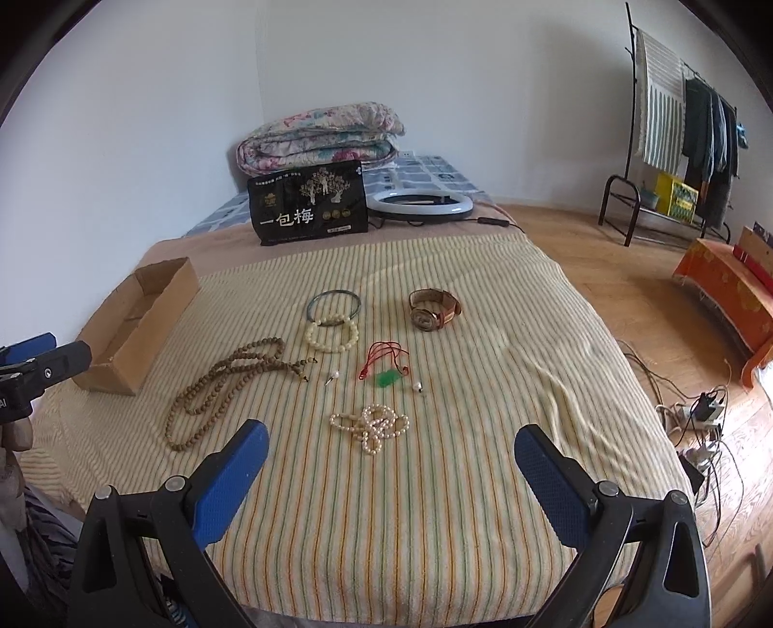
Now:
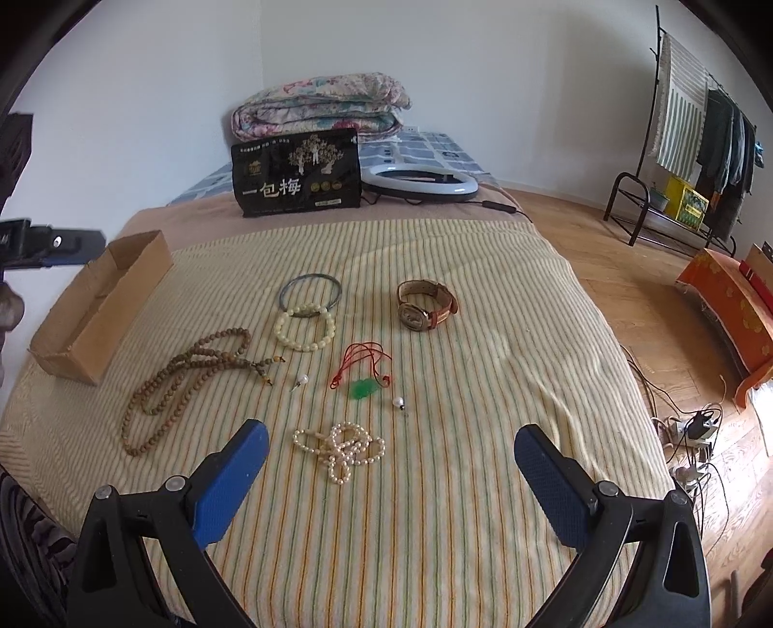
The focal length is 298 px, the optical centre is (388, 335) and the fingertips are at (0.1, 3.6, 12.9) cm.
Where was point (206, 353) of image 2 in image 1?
[248, 357]
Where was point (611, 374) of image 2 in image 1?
[602, 355]
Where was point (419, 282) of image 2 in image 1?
[427, 291]
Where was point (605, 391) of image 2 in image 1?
[597, 368]
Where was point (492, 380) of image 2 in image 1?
[495, 365]
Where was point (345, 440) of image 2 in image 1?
[375, 419]
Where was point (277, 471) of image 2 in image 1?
[317, 449]
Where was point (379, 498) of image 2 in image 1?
[406, 463]
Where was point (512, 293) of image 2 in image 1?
[508, 295]
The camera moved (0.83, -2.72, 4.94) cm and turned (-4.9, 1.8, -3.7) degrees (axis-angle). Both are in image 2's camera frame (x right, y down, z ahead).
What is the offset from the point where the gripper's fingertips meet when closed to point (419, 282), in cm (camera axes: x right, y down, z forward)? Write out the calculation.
Match in image 1: (427, 291)
Lens distortion: small
Without the rotation = (427, 291) rotated by (4.9, -1.8, 3.7) degrees = (422, 267)
Parallax in y = 267 - 282 = -15 px
Pixels from centre = 267 - 335 = -68 px
Depth = (focal length × move down - pixels from centre × move ahead) / parallax = (298 × (-2.72) - (-68) × 4.94) / (-15) = (-810.56 - (-335.92)) / (-15) = -474.64 / (-15) = 31.6 cm
Right of the camera = (x - centre x) × depth / focal length = (419 - 388) × 31.6 / 298 = 3.3 cm
Down from the camera = (y - centre y) × depth / focal length = (282 - 335) × 31.6 / 298 = -5.6 cm
From the fingertips = (right, down, depth) - fingertips = (3.3, -5.6, 31.6) - (0.1, 3.6, 12.9) = (3.2, -9.2, 18.7) cm
If I closed now, would that point be between the fingertips? no
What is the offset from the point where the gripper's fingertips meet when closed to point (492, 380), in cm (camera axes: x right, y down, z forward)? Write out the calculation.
Match in image 1: (495, 365)
Lens distortion: small
Without the rotation = (495, 365) rotated by (4.9, -1.8, 3.7) degrees = (483, 346)
Parallax in y = 346 - 380 = -34 px
Pixels from centre = 346 - 335 = 11 px
Depth = (focal length × move down - pixels from centre × move ahead) / parallax = (298 × (-2.72) - 11 × 4.94) / (-34) = (-810.56 - 54.34) / (-34) = -864.9 / (-34) = 25.4 cm
Right of the camera ≈ 9.3 cm
Down from the camera ≈ 4.1 cm
From the fingertips = (right, down, depth) - fingertips = (9.3, 4.1, 25.4) - (0.1, 3.6, 12.9) = (9.2, 0.5, 12.5) cm
If I closed now, would that point be between the fingertips? no
